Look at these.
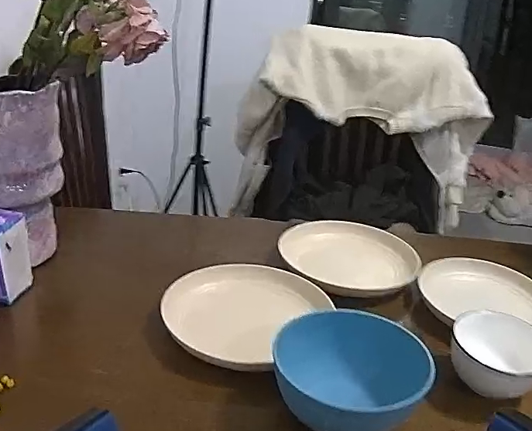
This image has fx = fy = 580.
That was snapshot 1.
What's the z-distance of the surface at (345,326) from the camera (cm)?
Roughly 59cm.
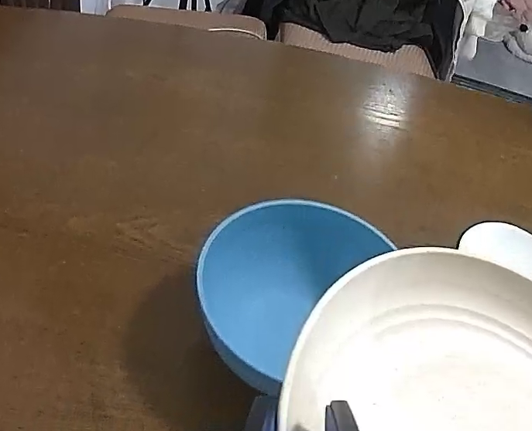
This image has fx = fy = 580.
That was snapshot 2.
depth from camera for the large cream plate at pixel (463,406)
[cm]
It's roughly 20cm from the lens.
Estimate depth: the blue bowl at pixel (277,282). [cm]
I'd say 44cm.
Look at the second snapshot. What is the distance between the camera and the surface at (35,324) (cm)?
It's roughly 40cm from the lens.
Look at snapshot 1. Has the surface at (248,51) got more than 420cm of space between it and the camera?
no
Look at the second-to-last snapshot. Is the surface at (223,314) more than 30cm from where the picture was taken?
yes
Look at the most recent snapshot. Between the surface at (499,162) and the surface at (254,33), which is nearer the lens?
That would be the surface at (499,162).
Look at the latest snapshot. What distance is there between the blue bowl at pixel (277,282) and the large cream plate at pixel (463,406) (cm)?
My estimate is 25cm.
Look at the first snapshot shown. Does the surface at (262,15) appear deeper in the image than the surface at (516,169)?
no
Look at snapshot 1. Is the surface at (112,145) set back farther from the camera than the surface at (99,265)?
yes
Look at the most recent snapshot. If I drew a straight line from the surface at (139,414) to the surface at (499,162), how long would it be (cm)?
Approximately 51cm.
